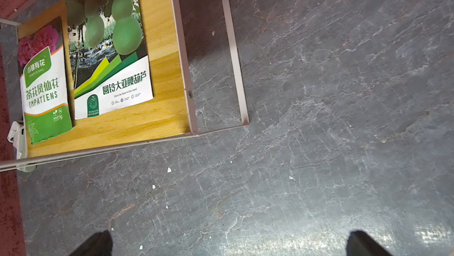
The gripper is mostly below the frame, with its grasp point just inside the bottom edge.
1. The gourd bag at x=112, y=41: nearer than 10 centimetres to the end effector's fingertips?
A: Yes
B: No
B
